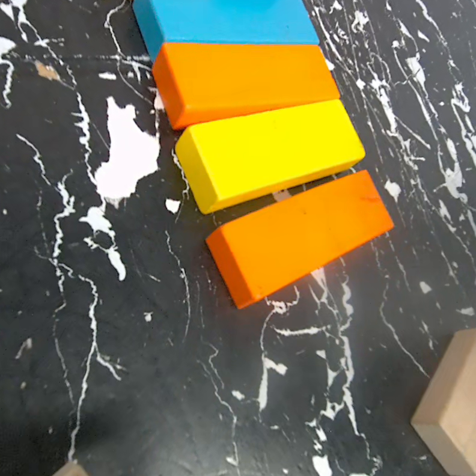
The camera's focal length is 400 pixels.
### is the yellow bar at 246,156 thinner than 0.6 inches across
no

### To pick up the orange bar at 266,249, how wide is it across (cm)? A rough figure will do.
roughly 3 centimeters

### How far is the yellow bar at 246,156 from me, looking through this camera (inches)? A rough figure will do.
roughly 6 inches

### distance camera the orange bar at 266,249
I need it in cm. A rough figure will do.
roughly 15 centimeters

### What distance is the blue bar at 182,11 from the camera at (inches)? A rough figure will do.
roughly 7 inches

